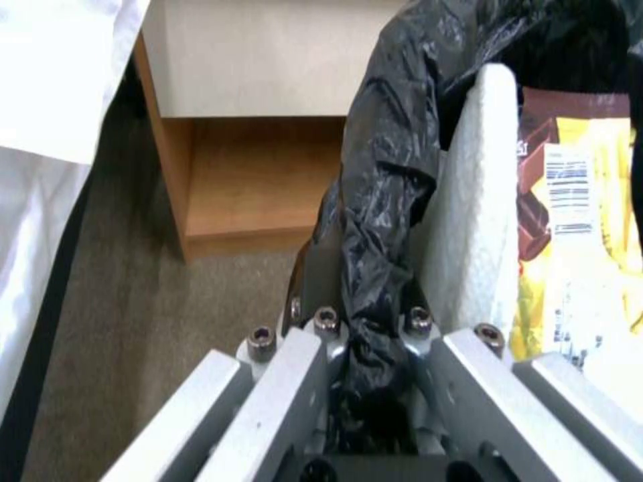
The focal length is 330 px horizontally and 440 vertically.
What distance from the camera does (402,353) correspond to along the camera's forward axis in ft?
0.32

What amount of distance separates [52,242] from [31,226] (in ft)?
0.08

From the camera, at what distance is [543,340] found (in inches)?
5.69

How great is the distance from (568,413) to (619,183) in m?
0.12

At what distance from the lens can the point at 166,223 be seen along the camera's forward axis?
2.250 feet

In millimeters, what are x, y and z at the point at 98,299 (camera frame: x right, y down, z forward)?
(-407, 86, 594)

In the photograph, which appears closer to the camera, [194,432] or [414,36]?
[194,432]

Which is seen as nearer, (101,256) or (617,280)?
(617,280)

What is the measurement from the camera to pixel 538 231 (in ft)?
0.49

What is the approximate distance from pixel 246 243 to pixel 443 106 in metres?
0.58

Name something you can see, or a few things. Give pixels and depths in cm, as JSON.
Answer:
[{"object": "black bag", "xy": [376, 220], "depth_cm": 10.7}]

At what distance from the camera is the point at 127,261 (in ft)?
2.09

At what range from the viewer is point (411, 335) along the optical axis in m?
0.10

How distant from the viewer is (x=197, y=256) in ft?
2.17

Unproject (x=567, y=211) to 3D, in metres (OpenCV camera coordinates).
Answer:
(0.112, -0.008, 0.148)

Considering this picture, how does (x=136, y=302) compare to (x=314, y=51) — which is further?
(x=136, y=302)

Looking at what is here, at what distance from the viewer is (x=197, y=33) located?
385mm

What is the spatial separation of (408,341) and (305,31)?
1.250 feet
